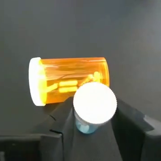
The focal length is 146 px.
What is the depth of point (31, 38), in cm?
19.5
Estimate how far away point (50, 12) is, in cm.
21.7
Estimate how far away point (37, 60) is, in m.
0.131
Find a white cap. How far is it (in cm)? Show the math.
Location: (95, 104)
Opposite edges: (73, 103), (116, 103)
Size in pixels = 116 - 73 = 43 px
Actual size ≈ 2.6 cm
Distance = focal length × actual size / size in pixels = 146 × 2.6 / 43 = 8.8 cm
